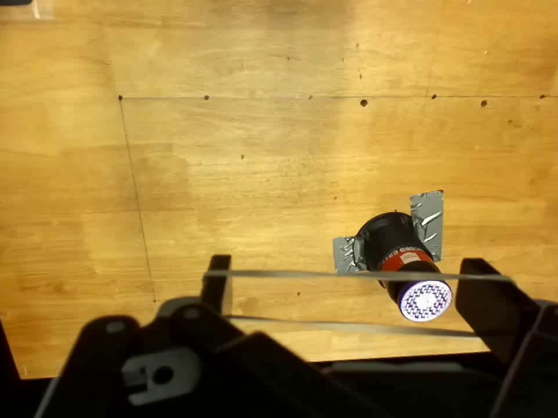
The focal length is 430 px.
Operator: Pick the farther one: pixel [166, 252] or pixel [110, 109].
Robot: Pixel [166, 252].
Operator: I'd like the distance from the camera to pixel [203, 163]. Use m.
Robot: Estimated at 0.557 metres.
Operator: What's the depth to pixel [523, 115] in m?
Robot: 0.575 metres.
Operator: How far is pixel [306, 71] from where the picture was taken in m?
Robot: It's roughly 0.516 metres from the lens.
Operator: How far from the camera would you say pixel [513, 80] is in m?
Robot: Approximately 0.551 metres.
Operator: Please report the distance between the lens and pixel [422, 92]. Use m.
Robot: Depth: 0.544 metres.
